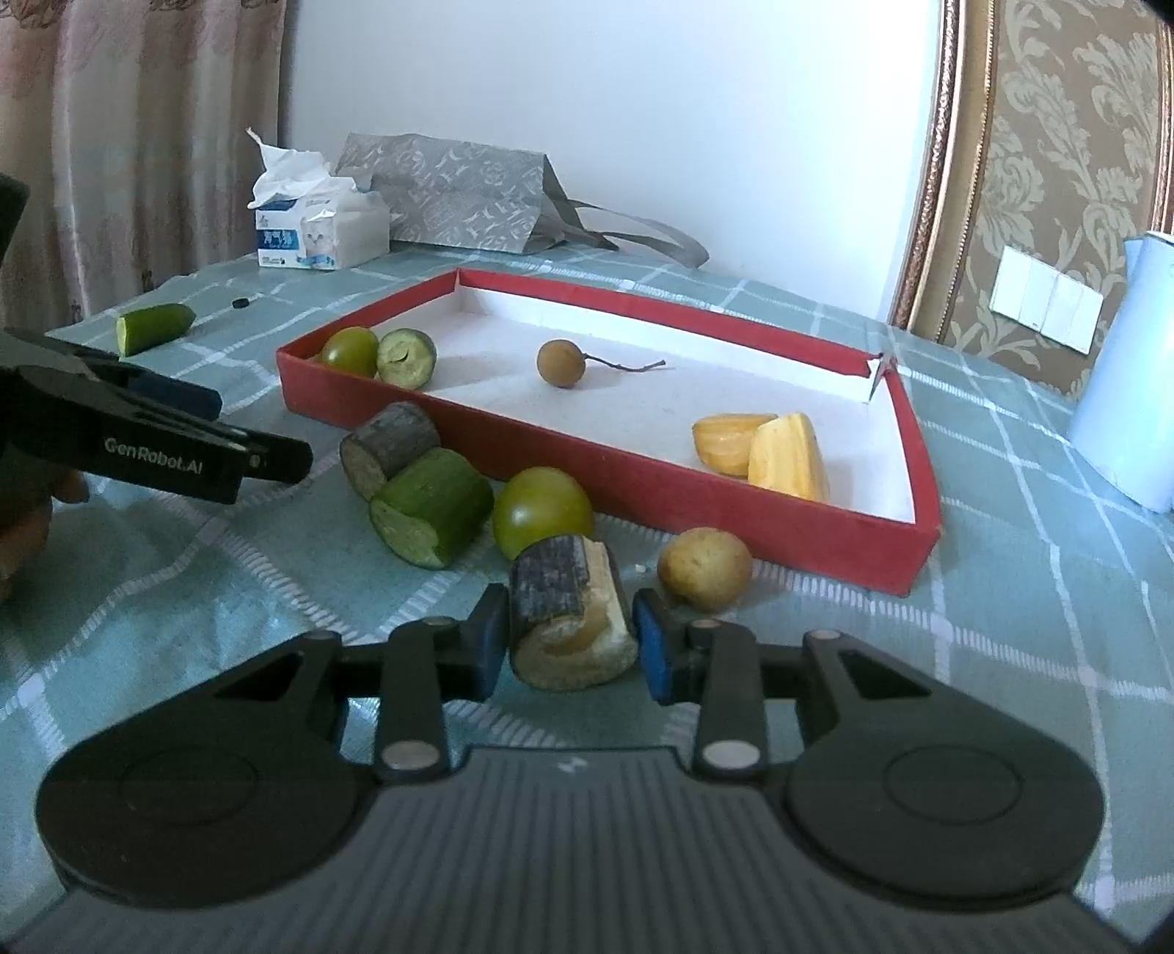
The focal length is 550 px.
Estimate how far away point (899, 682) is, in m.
0.068
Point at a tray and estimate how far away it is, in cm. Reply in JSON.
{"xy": [532, 428], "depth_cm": 20.6}
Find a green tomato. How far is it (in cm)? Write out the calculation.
Location: (544, 501)
Endpoints: (493, 522), (585, 494)
Size in the image = √((585 - 493)² + (522 - 494)²) = 96 px
True size ≈ 3.2 cm
Distance = focal length × true size / size in the image = 550 × 3.2 / 96 = 18.3 cm
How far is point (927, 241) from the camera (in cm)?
52.7
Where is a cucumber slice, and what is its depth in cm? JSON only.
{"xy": [405, 349], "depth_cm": 27.3}
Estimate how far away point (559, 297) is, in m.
0.379
